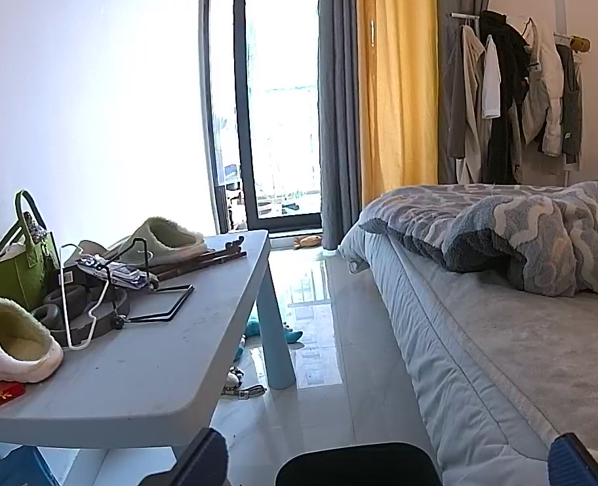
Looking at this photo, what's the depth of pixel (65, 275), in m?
About 0.702m.

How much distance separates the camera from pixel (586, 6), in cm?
About 190.2cm.

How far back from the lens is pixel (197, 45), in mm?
About 2280mm.

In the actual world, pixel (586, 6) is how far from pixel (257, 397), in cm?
About 302.8cm.

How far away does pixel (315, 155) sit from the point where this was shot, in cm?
About 257.0cm.

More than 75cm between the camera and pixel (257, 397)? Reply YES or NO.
YES.

